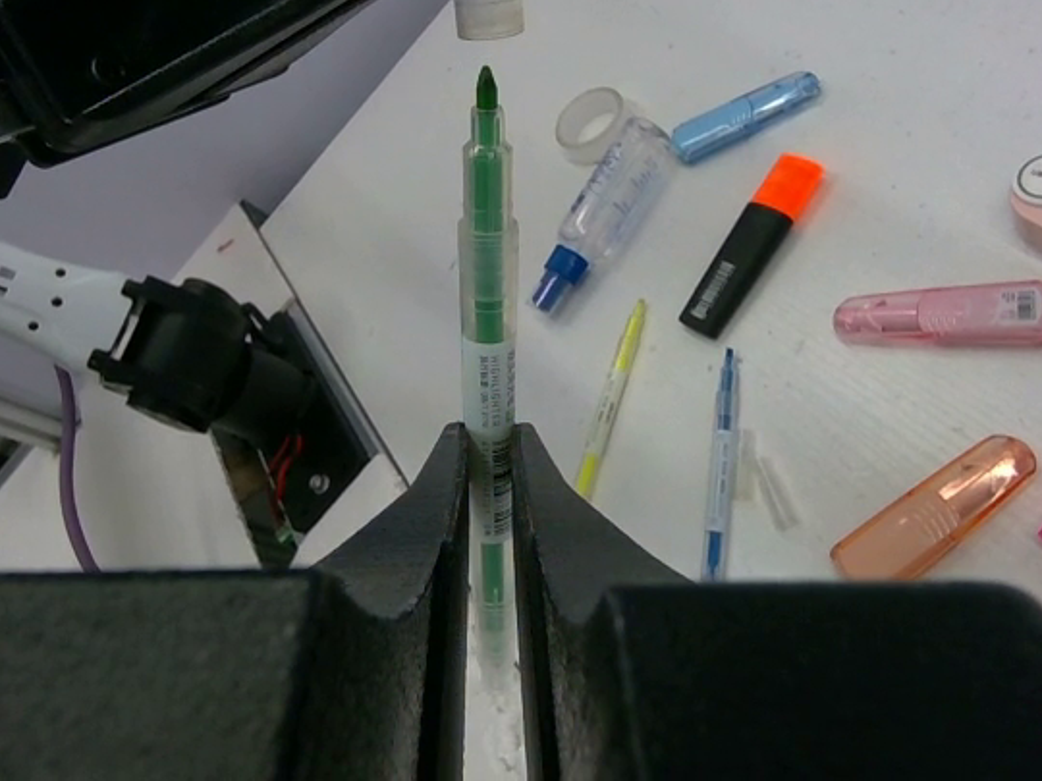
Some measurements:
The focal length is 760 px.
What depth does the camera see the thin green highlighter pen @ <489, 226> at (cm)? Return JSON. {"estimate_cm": 10.7}
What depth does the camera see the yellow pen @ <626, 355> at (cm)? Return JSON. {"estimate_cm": 41.5}
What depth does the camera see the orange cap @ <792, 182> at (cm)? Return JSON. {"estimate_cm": 38.9}
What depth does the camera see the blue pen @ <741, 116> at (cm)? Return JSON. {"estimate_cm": 42.8}
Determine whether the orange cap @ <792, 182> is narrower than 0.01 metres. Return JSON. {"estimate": false}
